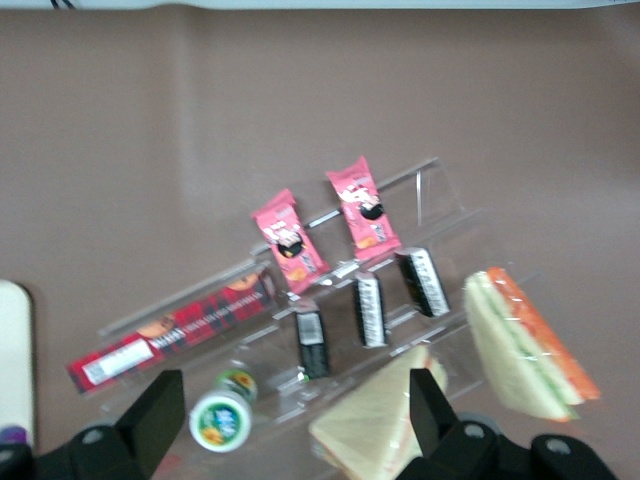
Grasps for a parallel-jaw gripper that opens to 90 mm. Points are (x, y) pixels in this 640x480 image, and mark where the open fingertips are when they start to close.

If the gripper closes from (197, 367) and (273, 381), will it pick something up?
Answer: No

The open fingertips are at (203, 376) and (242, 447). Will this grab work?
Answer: Yes

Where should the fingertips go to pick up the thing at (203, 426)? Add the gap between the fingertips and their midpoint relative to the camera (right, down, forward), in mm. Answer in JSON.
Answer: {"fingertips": [[192, 394], [259, 426]], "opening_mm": 78, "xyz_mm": [-103, 179, 403]}

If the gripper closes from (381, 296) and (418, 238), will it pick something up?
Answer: No

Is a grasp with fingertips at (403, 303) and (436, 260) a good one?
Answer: Yes

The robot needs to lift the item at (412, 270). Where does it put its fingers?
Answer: [[401, 309], [438, 252]]

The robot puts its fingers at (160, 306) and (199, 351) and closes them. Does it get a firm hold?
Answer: Yes

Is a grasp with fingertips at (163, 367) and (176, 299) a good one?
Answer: Yes

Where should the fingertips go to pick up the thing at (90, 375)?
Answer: [[168, 303], [192, 352]]

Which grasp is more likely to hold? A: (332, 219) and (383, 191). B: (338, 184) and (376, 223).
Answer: A

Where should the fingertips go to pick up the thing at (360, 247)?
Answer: [[335, 220], [383, 200]]

